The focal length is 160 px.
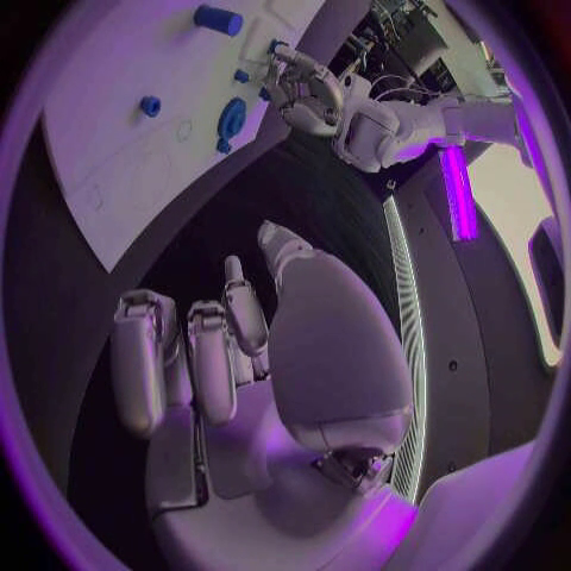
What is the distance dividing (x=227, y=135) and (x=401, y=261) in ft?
7.308

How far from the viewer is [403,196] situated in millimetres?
2156

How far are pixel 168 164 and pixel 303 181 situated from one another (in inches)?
51.15

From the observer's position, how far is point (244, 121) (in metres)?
0.223

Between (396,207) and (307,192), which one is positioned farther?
(396,207)

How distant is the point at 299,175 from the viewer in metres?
1.259

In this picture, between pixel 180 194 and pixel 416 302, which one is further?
pixel 416 302

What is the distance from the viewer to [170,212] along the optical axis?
0.233 metres

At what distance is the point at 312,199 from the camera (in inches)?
48.58

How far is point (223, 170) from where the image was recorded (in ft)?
1.089

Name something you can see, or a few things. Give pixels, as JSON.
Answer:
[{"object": "bright magenta strip", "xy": [455, 189]}]

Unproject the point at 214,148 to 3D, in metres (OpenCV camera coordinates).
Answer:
(-0.114, -0.192, 0.230)

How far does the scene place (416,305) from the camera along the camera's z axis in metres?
1.322

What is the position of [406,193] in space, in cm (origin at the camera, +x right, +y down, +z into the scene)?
(217.5, -127.1, 211.2)

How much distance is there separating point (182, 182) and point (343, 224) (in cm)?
141.5

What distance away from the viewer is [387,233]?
2.081 metres

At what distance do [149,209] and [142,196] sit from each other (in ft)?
0.091

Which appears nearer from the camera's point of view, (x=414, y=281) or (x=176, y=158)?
(x=176, y=158)
